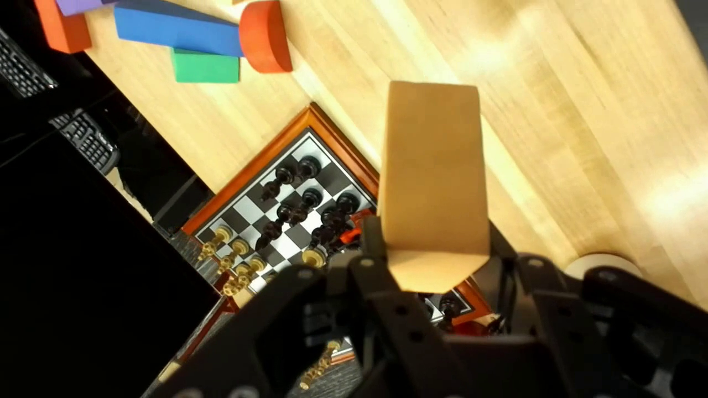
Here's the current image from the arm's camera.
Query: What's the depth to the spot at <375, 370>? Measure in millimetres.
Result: 87 mm
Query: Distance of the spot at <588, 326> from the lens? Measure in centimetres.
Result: 9.0 cm
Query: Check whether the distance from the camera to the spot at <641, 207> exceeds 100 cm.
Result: no
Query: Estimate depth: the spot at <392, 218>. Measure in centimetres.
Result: 14.9 cm
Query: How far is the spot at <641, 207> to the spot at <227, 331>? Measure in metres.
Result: 0.485 m
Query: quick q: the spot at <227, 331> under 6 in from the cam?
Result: yes
